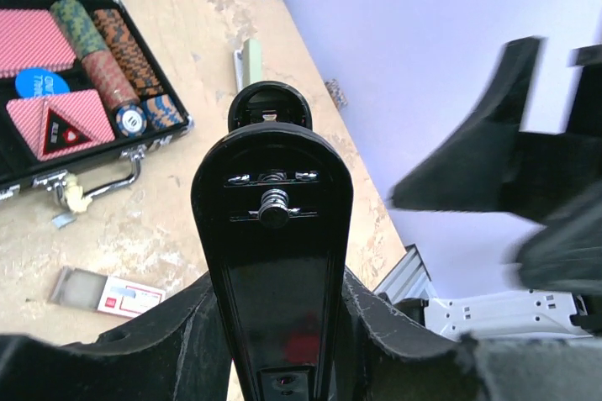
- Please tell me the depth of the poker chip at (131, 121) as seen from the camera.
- 0.453 m, roughly.
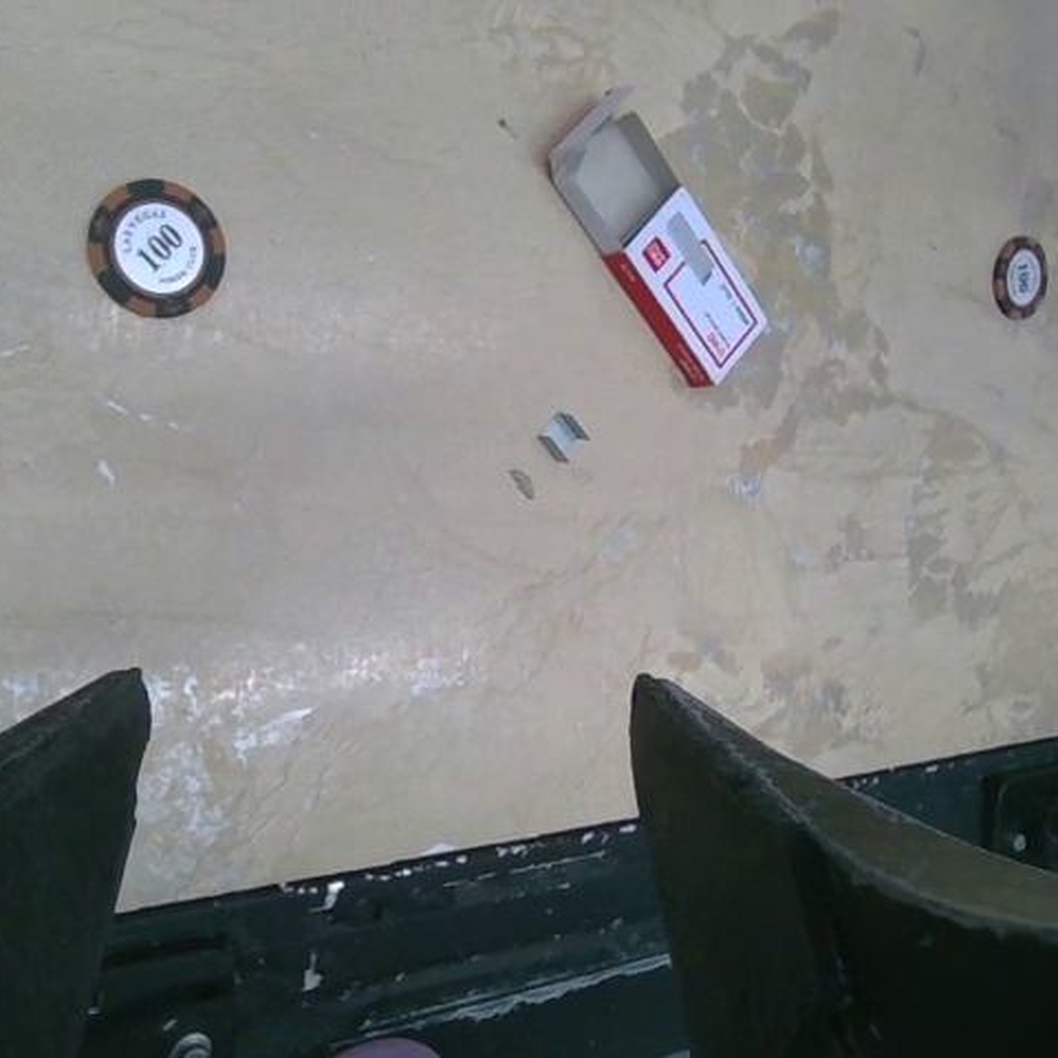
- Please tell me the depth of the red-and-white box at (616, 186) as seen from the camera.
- 0.345 m, roughly.
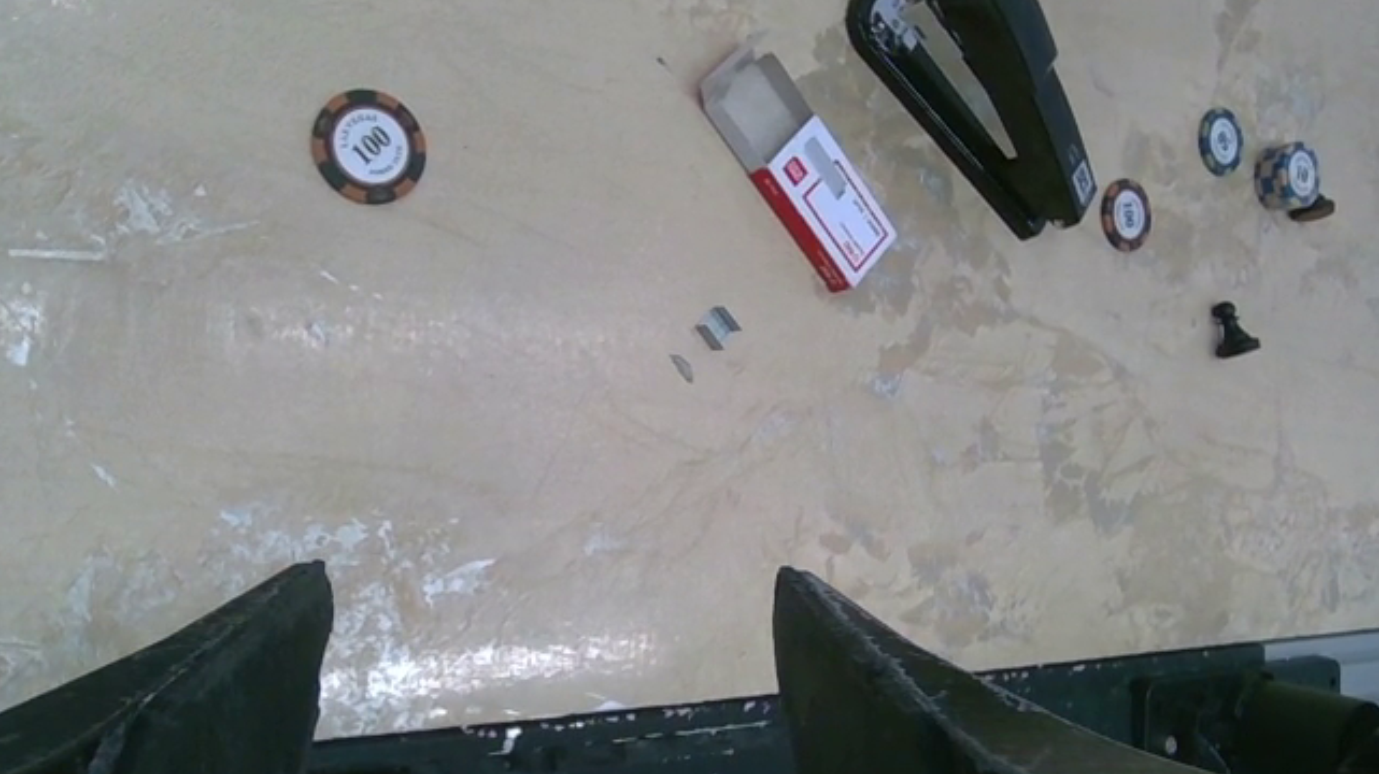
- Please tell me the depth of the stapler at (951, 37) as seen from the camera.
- 0.404 m, roughly.
